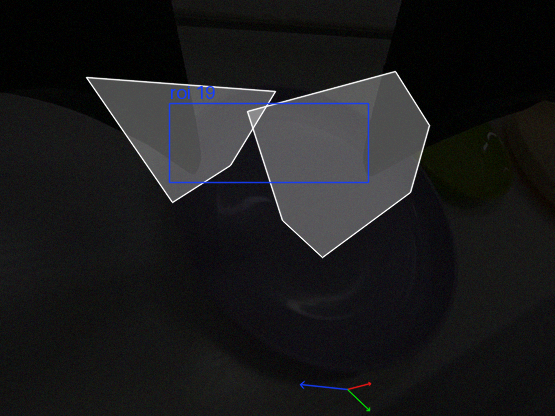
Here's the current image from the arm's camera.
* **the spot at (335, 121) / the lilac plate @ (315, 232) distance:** 0.100m
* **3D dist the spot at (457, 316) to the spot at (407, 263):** 0.052m
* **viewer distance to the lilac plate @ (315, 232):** 0.230m
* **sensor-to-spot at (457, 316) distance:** 0.244m
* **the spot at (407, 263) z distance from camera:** 0.247m
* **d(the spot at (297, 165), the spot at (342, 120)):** 0.059m
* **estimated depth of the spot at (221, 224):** 0.206m
